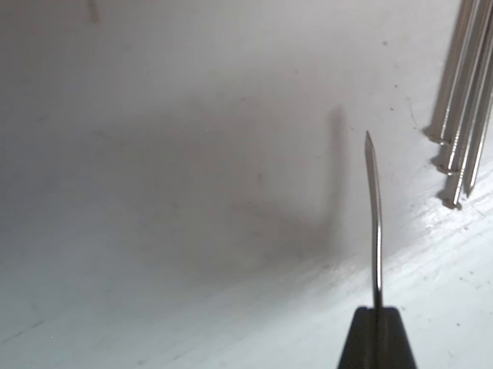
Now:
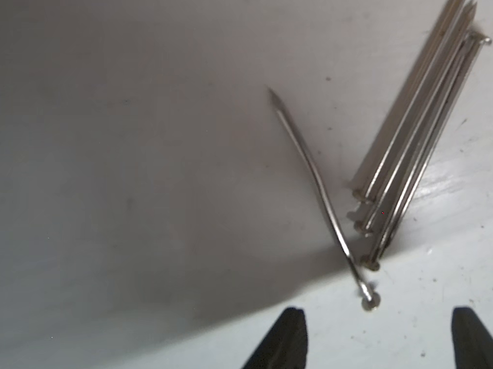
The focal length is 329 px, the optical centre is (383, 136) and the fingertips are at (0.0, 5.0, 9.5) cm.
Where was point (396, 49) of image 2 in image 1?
out of view
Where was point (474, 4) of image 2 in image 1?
out of view
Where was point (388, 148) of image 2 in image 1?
[452, 91]
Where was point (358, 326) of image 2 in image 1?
[464, 268]
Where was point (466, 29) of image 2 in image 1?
out of view
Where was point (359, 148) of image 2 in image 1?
[426, 98]
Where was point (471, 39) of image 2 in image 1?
out of view
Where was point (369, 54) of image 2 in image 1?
[414, 11]
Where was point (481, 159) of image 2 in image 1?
out of view
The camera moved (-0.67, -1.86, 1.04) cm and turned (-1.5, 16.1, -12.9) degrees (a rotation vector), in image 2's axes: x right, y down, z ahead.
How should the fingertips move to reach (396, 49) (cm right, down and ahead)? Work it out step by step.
Same point in image 1: out of view, so can't triangulate
Depth ~ 9.8 cm
Right of the camera ~ 0.4 cm
Down from the camera ~ -2.4 cm
From the fingertips = (right, down, depth) - fingertips = (0.4, -2.4, 9.8) - (0.0, 5.0, 9.5) = (0.4, -7.4, 0.3) cm
Between the fingers? no
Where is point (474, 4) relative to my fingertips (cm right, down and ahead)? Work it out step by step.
Same point in image 1: out of view, so can't triangulate
Depth ~ 10.2 cm
Right of the camera ~ 2.8 cm
Down from the camera ~ -3.8 cm
From the fingertips = (right, down, depth) - fingertips = (2.8, -3.8, 10.2) - (0.0, 5.0, 9.5) = (2.8, -8.8, 0.7) cm
Between the fingers? no
